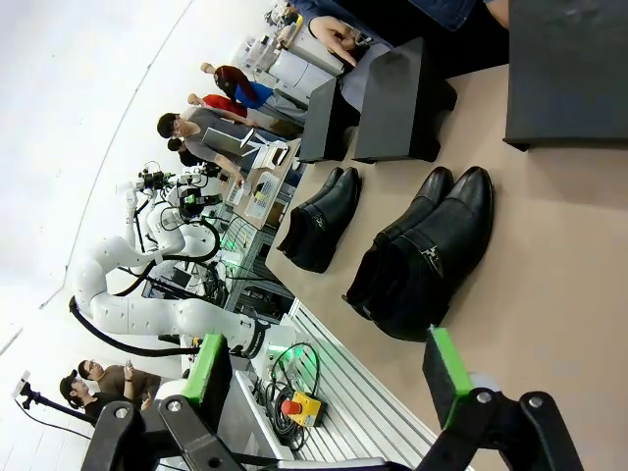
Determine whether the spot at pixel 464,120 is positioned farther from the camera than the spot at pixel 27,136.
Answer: No.
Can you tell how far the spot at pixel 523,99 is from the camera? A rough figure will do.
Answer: 376 mm.
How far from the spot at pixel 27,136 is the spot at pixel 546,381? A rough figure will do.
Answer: 4049 mm.
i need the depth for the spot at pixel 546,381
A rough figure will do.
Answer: 323 mm.
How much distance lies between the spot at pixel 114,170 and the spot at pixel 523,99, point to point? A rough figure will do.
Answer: 3523 mm.
